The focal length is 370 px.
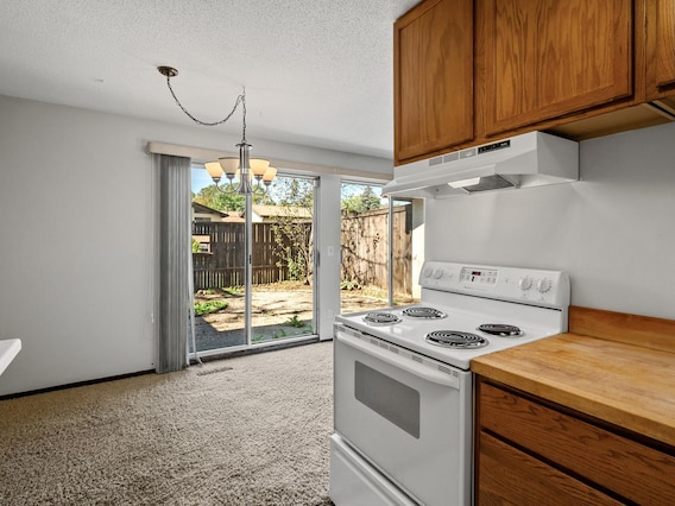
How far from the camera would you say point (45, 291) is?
10.3 feet

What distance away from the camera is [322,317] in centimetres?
466

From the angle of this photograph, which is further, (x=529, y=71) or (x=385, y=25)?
(x=385, y=25)

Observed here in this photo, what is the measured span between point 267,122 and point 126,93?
47.6 inches

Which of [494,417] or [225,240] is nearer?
[494,417]

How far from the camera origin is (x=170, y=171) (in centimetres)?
357

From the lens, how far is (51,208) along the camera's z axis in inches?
124

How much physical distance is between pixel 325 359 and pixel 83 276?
2.43 m

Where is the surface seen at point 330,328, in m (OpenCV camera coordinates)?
(-0.08, 0.96, 4.67)

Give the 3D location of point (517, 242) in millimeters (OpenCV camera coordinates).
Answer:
(884, -49, 1779)

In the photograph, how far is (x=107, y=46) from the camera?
2197 mm

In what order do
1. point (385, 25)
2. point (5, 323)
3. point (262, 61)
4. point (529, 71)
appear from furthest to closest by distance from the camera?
1. point (5, 323)
2. point (262, 61)
3. point (385, 25)
4. point (529, 71)

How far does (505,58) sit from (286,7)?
1101 millimetres

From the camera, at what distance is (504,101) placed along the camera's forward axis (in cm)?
146

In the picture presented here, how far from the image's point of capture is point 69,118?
10.5 feet

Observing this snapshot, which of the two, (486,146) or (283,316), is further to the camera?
(283,316)

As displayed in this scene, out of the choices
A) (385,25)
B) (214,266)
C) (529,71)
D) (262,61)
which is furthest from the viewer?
(214,266)

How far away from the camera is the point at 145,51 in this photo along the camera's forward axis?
2.25m

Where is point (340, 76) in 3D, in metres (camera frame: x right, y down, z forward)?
(0.02, -1.26, 2.60)

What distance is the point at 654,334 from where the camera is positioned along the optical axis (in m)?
1.30

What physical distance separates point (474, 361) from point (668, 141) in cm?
107

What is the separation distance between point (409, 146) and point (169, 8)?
4.55ft

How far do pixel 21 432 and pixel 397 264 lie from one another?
4.34m
